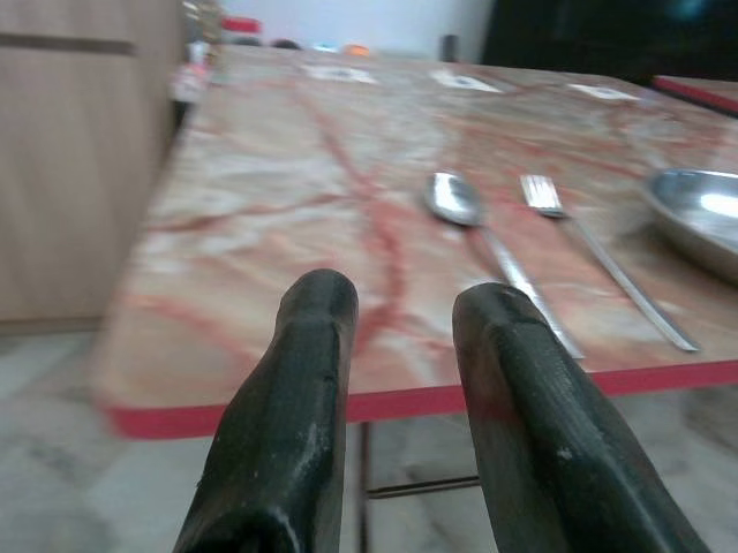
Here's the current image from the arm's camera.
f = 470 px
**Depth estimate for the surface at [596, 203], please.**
about 39.4 centimeters

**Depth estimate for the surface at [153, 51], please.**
about 91.5 centimeters

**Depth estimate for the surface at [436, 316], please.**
about 24.6 centimeters

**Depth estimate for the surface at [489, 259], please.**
about 29.7 centimeters

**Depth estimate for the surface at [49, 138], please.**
about 87.9 centimeters

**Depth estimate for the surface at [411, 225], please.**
about 32.5 centimeters

